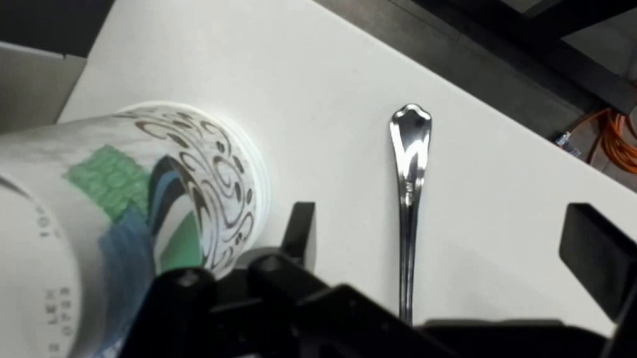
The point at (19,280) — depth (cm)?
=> 11.1
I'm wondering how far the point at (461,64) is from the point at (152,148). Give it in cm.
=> 101.3
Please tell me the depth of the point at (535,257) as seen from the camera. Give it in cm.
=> 23.1
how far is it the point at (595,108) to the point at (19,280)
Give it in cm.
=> 118.1
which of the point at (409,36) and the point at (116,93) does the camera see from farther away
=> point at (409,36)
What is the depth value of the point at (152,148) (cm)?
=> 15.2
